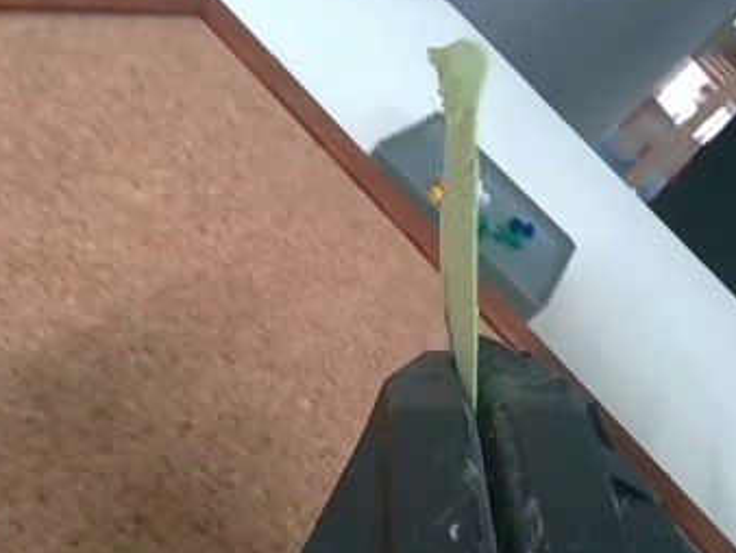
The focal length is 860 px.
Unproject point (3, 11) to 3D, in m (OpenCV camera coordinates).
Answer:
(-0.092, -0.067, 0.220)

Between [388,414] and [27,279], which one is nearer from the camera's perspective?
[388,414]

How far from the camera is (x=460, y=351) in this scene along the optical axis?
9.1cm

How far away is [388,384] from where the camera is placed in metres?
0.082

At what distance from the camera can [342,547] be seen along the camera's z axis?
0.209 feet

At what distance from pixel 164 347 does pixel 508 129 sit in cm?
37.4

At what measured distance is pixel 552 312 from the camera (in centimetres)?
35.0

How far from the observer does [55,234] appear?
0.175 metres

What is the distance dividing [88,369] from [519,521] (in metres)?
0.112

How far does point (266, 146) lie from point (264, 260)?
55mm

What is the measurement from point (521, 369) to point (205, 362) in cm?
10.7

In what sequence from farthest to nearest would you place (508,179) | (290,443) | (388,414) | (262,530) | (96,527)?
(508,179), (290,443), (262,530), (96,527), (388,414)

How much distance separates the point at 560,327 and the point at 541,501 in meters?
0.291

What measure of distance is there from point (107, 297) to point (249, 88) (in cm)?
12.6

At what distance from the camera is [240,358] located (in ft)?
0.608

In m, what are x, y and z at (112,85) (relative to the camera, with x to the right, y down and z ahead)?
(-0.067, -0.050, 0.227)

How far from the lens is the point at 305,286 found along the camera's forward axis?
8.71 inches

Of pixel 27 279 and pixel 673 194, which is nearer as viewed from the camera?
pixel 27 279

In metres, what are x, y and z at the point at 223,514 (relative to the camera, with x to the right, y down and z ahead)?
(-0.026, 0.043, 0.153)

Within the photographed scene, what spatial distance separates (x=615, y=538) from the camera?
0.199 ft

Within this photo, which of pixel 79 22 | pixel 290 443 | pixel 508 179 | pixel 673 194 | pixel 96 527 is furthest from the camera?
pixel 673 194

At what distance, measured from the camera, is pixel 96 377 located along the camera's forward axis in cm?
15.6
